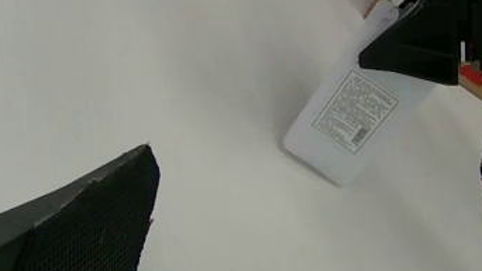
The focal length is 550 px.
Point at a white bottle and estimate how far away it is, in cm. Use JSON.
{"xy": [362, 105], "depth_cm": 45.4}
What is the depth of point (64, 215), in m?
0.097
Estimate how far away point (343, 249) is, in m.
0.458
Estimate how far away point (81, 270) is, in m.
0.103
